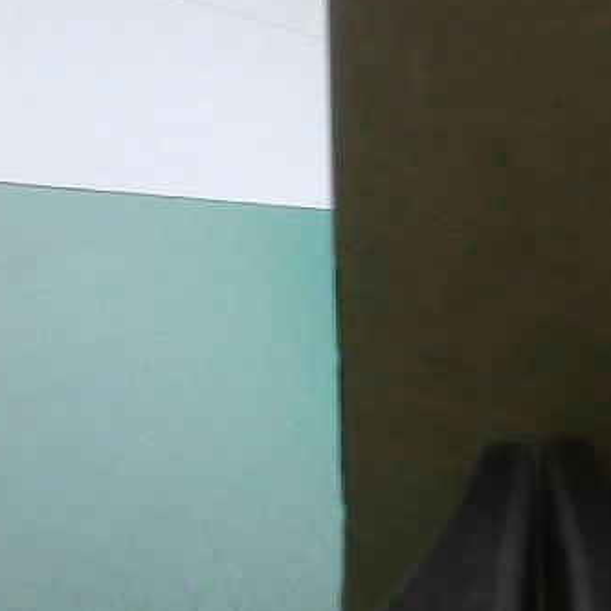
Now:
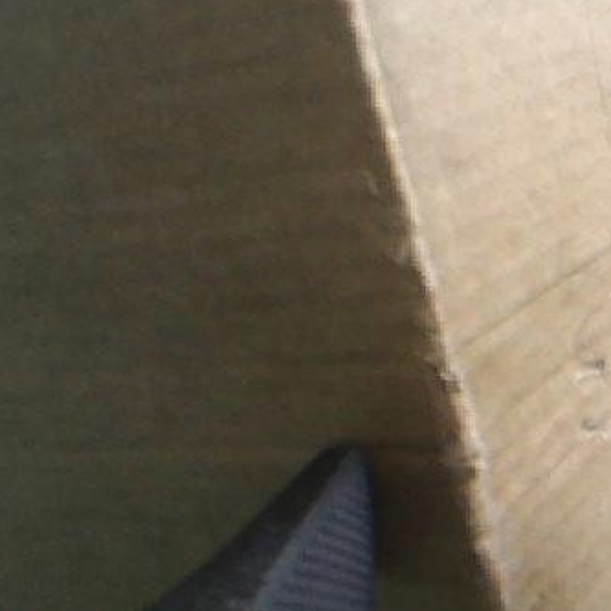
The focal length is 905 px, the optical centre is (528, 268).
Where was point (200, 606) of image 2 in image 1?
on the gripper
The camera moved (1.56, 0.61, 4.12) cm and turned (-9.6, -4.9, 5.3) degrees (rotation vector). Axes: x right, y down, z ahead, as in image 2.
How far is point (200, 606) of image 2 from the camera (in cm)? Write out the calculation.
Match in image 1: it moves with the camera, so can't triangulate
Estimated depth ~ 8.0 cm
